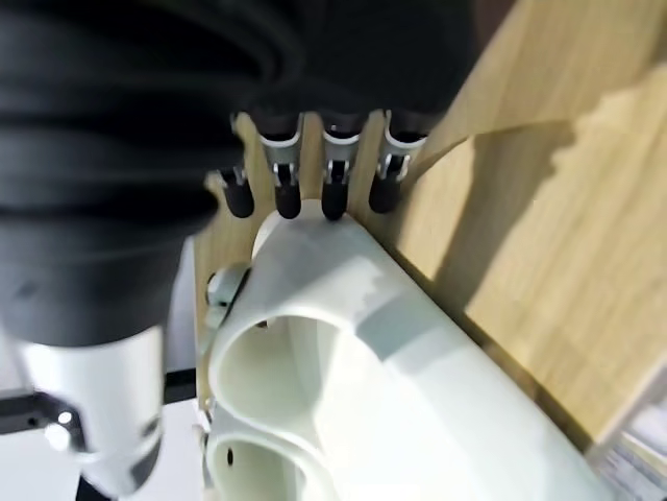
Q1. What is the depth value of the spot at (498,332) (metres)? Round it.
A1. 0.12 m.

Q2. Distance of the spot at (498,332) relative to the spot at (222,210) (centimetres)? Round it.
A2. 19 cm.

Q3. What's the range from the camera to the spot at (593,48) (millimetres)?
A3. 86 mm.

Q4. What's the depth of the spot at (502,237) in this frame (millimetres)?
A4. 117 mm.

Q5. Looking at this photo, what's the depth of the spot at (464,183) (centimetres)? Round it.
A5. 13 cm.

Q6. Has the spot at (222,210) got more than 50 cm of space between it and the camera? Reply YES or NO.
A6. NO.

